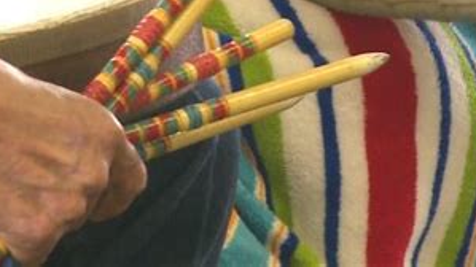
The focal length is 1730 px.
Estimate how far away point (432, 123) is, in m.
1.382
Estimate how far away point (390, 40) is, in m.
1.372
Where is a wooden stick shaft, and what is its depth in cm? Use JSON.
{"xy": [253, 97], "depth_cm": 95.2}
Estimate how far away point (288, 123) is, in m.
1.349
